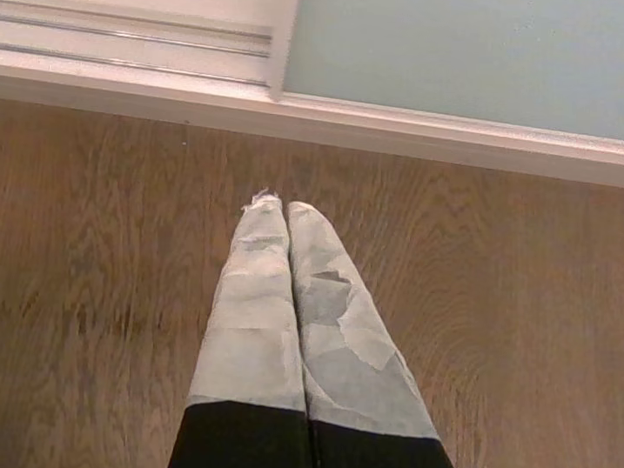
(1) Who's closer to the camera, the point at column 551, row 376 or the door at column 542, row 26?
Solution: door at column 542, row 26
